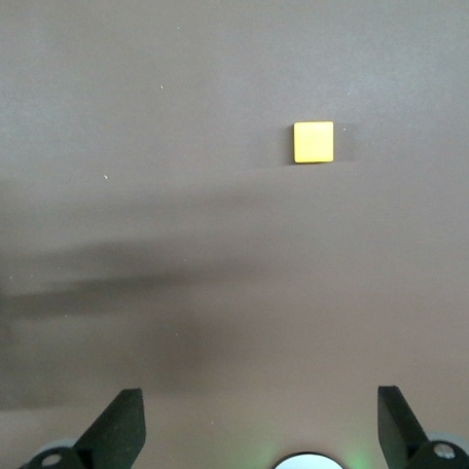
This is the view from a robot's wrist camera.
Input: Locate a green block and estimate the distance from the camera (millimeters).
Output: Not found
Input: Find the block. Give the pixel, then the depth in millimeters.
Output: [313, 142], 514 millimetres
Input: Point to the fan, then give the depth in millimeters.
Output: Fan not visible
